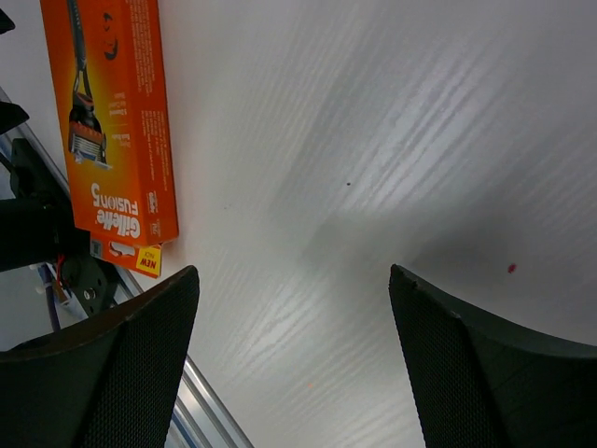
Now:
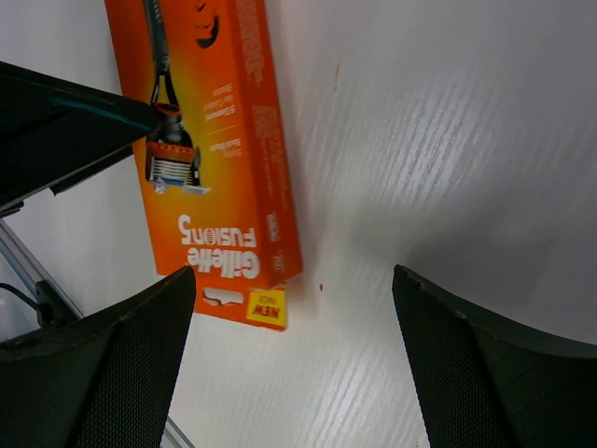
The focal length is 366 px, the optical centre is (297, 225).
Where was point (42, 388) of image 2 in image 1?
on the gripper
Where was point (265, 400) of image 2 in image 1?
[339, 368]
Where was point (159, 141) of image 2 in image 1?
moved
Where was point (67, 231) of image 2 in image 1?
hidden
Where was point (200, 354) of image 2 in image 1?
[252, 290]
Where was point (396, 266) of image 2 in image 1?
on the gripper
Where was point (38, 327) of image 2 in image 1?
[6, 193]
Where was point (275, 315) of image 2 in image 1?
moved
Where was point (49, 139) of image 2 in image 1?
out of view
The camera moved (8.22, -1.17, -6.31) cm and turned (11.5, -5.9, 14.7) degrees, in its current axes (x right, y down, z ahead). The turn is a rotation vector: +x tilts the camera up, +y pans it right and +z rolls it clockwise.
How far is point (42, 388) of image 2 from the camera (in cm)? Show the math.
In image 1: it moves with the camera, so can't triangulate
Estimated depth: about 6.0 cm
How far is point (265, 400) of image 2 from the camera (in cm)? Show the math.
In image 1: (339, 368)
Lens distortion: small
Without the rotation = (339, 368) rotated by (-11.5, 5.9, -14.7) degrees = (434, 442)
Parallax in x = 434 - 265 = 169 px
Pixels from centre = 434 - 297 = 137 px
Depth = (focal length * move right - pixels from centre * move ahead) / parallax = (366 * 8.22 - 137 * (-6.31)) / 169 = (3008.52 - (-864.47)) / 169 = 3872.99 / 169 = 22.9 cm
